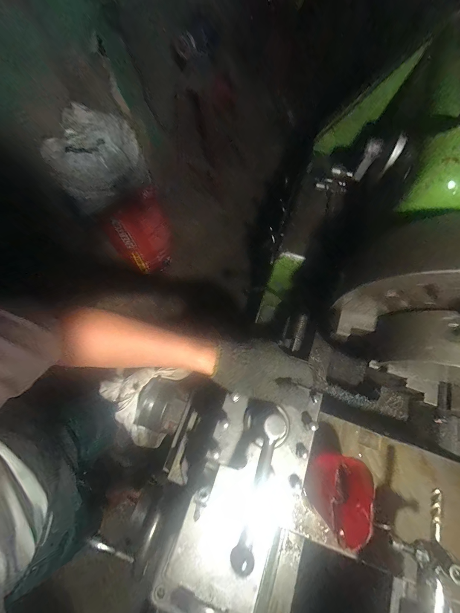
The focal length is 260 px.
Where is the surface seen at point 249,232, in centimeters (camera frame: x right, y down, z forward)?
(14.9, -55.8, 195.7)

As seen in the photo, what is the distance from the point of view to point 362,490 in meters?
0.399

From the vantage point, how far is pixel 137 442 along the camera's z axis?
628mm

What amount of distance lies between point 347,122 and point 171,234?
104.7cm

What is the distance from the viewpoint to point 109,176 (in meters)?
1.107

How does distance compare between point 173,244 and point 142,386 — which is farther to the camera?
point 173,244

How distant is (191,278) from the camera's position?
75.45 inches

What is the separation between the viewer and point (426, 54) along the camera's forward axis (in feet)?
2.204

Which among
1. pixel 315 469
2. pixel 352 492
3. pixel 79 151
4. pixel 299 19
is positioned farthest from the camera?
pixel 299 19

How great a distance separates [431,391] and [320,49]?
2.022 m

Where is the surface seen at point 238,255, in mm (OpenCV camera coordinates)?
(67, -394, 2002)

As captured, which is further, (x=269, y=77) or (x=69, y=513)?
(x=269, y=77)

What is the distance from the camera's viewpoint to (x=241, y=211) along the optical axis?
6.042 ft

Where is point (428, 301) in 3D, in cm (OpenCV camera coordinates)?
(30.3, -0.7, 39.9)

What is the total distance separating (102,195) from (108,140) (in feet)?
0.743

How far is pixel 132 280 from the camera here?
1.721m

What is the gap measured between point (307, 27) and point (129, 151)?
1253 millimetres

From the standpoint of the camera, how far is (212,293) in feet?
6.723

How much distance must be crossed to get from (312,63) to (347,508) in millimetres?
2218

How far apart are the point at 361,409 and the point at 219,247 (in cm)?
143.9

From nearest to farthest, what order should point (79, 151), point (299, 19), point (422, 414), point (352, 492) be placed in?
point (352, 492) < point (422, 414) < point (79, 151) < point (299, 19)

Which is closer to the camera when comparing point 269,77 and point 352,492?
point 352,492

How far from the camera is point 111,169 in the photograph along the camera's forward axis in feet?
3.591
